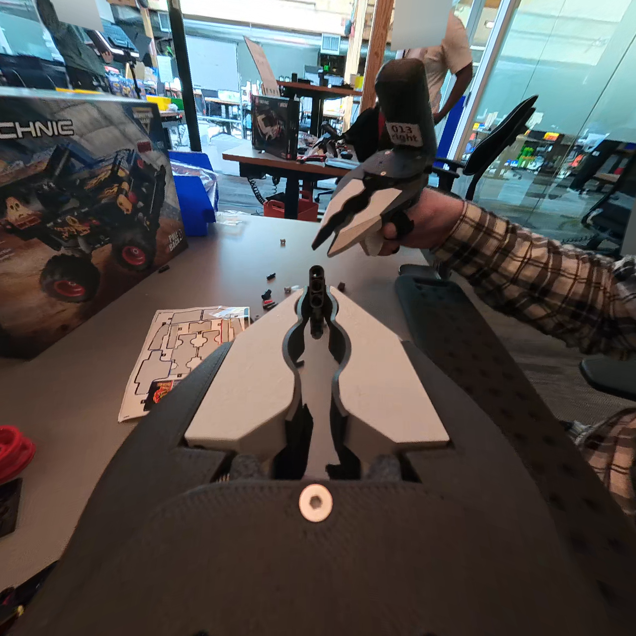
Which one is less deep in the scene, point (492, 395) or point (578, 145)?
Point (492, 395) sits closer.
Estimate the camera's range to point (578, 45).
Close to 8.6 ft.
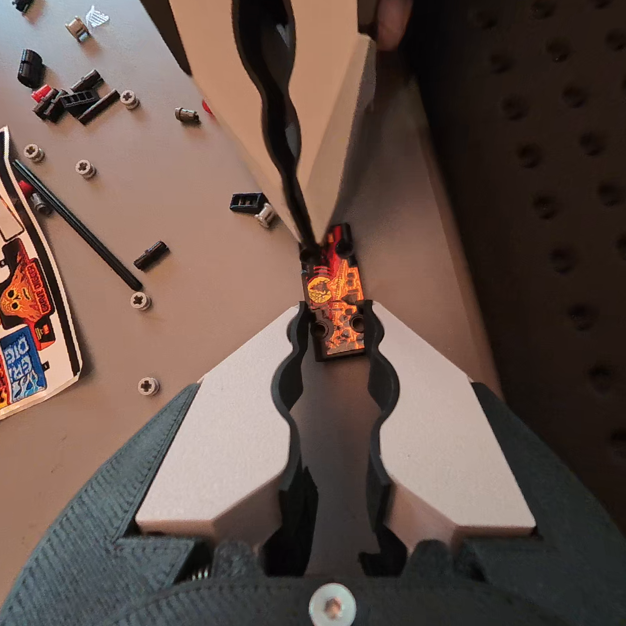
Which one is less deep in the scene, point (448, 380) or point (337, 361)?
Point (448, 380) sits closer.
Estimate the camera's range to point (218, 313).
Close to 0.6 ft.
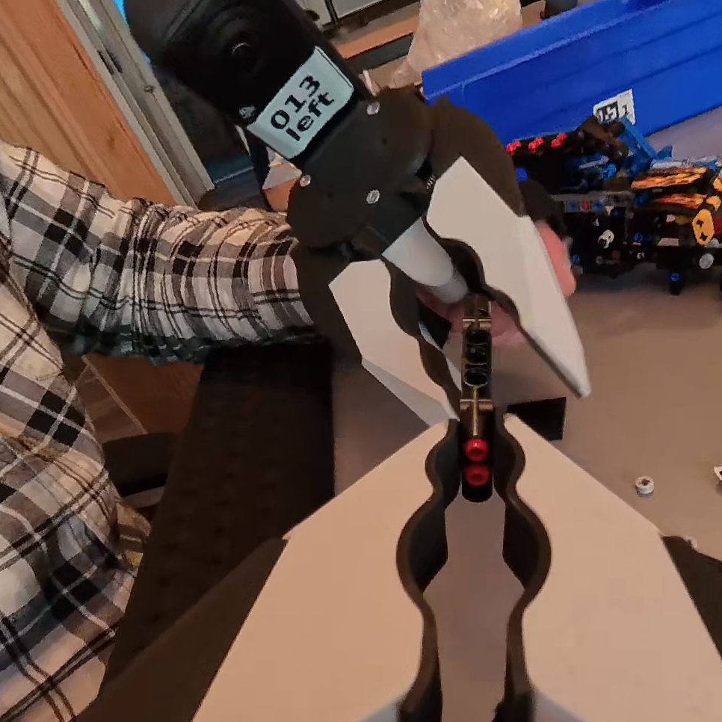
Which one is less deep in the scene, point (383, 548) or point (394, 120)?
Point (383, 548) sits closer.
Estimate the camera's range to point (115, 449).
Close to 2.3 ft.
